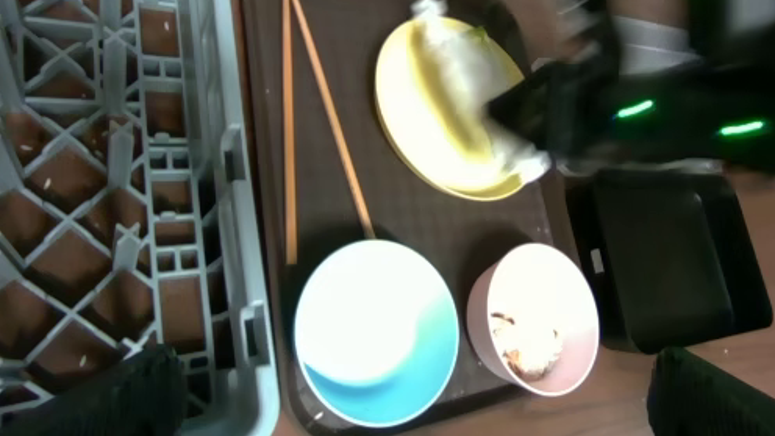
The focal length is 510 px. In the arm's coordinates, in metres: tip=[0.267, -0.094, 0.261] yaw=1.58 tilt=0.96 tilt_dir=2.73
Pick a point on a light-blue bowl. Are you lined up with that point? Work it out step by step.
Light-blue bowl: pixel (374, 336)
Going straight down, the gripper lands at: (188, 390)
Gap right in the image ≈ 0.122 m
Gap up in the image ≈ 0.040 m
Image right, in the arm's axes = (cos(yaw), sin(yaw)) = (cos(1.58), sin(1.58)) = (-0.009, 1.000)
Image up, in the arm's axes = (-sin(yaw), cos(yaw)) = (-1.000, -0.009)
Move = gap right × image right + gap up × image up = 0.122 × (-0.009, 1.000) + 0.040 × (-1.000, -0.009) = (-0.041, 0.122) m
Target = tip + move = (0.267, -0.094) + (-0.041, 0.122) = (0.226, 0.028) m
Length of the move = √((-0.041)² + 0.122²) = 0.129 m
Lined up (within 0.02 m)? 0.129 ≥ 0.02, so no
